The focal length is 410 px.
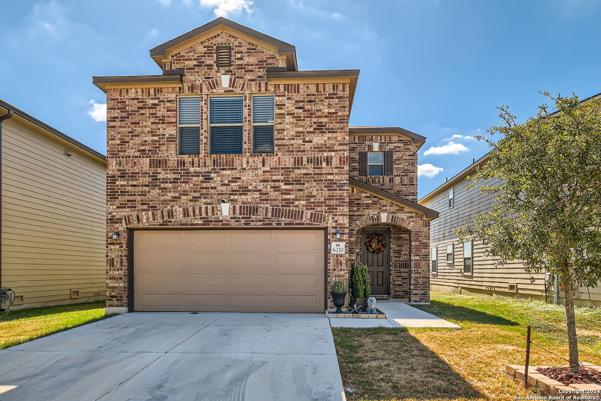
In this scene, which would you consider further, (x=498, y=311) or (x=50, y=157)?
(x=50, y=157)

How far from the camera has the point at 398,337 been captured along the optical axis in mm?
7129

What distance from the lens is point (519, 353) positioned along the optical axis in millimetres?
6078

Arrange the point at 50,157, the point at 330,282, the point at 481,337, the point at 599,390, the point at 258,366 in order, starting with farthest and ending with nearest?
the point at 50,157, the point at 330,282, the point at 481,337, the point at 258,366, the point at 599,390

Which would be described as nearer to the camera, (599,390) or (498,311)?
(599,390)

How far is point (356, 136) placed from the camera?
14008 mm

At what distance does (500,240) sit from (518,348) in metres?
2.51

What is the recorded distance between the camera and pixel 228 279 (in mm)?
9875

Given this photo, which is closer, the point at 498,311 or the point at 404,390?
the point at 404,390

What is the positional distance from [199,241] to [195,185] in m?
1.35

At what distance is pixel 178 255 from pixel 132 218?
4.68 ft

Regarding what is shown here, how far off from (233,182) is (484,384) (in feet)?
22.3

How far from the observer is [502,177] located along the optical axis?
5.16m

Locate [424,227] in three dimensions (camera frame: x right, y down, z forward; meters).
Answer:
(3.63, 0.78, 12.08)

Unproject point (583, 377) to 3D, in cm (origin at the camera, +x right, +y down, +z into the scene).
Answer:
(308, 193, 449)

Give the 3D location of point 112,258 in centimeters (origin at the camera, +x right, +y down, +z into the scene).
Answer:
(-453, 139, 994)

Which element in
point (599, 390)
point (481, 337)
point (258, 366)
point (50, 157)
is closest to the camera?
point (599, 390)

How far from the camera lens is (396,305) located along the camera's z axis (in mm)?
11539

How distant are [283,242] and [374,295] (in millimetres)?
4674

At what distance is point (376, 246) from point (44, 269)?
10.0 m

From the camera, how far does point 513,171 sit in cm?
492

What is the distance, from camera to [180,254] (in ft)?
32.8

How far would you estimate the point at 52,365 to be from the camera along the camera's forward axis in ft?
18.0
